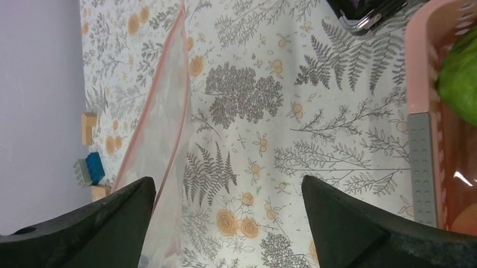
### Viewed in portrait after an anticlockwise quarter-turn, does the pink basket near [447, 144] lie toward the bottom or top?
top

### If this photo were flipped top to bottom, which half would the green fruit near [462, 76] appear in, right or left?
right

